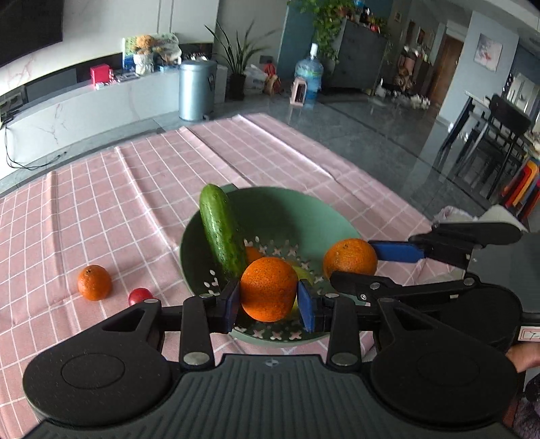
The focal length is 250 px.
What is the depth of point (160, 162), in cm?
45.6
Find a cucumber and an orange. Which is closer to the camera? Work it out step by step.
Cucumber: at (222, 230), depth ≈ 24.2 cm
Orange: at (269, 282), depth ≈ 14.1 cm
Compare the depths: 14.1 < 24.2
Closer: orange
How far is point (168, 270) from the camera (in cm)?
29.4
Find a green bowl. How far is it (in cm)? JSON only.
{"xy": [291, 226], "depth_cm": 33.9}
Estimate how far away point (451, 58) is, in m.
3.585
